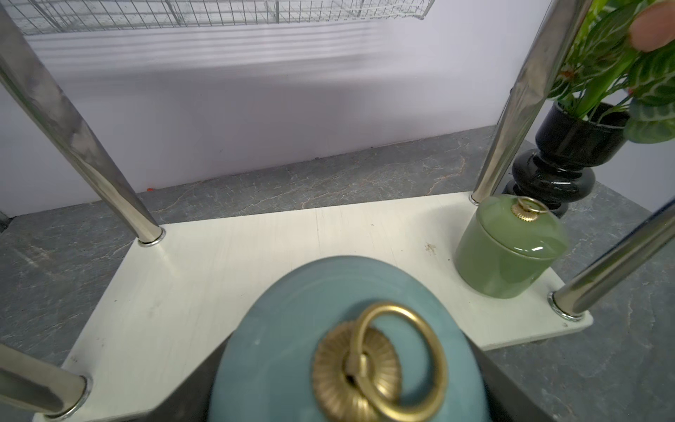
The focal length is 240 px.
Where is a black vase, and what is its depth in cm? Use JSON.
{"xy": [577, 144], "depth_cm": 30.6}
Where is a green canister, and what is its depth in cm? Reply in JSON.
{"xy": [514, 238], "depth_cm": 20.7}
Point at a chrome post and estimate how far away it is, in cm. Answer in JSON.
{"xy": [566, 15], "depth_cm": 20.6}
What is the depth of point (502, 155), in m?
0.305
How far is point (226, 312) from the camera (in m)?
0.239
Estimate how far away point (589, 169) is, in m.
0.343
